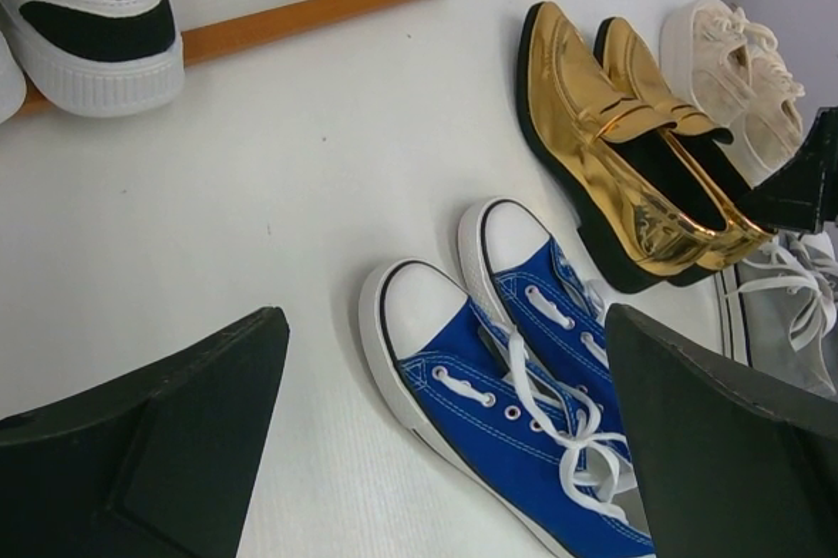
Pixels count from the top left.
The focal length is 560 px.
Q: Pick true or false: the sneaker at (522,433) is to the right of the ribbed white sole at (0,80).
1: false
2: true
A: 2
Q: Where, right or left, would the ribbed white sole be in a top-bottom flipped copy of the picture?
1: right
2: left
A: 2
Q: In pixel coordinates where y counts downward from the top row, which of the ribbed white sole or the sneaker has the smaller y value?
1: the sneaker
2: the ribbed white sole
A: 2
Q: In the camera's view, would moving the gripper a little to the right bring it sideways nearer to the sneaker?
1: yes
2: no
A: 1
